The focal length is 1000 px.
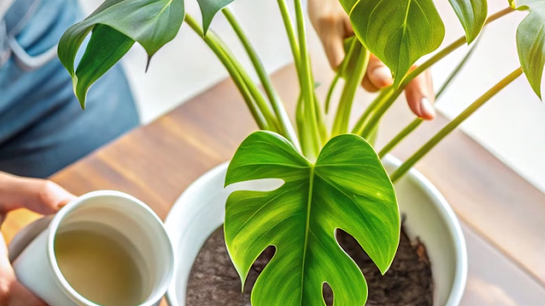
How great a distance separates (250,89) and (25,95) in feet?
1.93

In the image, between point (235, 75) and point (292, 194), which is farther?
point (235, 75)

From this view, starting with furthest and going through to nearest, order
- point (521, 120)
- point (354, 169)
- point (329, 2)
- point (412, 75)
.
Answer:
point (521, 120) > point (329, 2) > point (412, 75) > point (354, 169)

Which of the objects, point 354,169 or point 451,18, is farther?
point 451,18

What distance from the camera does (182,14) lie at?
24.3 inches

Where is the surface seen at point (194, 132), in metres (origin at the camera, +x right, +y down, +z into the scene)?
(-0.09, -0.02, 1.11)

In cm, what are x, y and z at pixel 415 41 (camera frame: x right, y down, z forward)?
(8, -6, 57)

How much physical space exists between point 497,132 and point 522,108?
10 centimetres

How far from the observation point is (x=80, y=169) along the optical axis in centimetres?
109

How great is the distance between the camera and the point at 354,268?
62cm

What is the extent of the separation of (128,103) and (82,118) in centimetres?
8

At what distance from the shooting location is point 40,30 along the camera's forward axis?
128cm

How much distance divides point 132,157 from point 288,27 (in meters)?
0.40

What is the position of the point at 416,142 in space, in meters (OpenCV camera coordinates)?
(0.16, -0.01, 1.09)

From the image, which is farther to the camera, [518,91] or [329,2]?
[518,91]

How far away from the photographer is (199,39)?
2.19 metres

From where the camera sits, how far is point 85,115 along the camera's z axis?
1310mm

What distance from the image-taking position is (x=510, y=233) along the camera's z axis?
39.9 inches

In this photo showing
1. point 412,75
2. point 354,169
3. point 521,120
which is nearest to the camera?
point 354,169

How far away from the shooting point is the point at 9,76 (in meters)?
1.25

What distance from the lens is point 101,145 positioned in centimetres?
135

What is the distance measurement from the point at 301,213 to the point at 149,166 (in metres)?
0.49

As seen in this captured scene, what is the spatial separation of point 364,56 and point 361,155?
18 cm
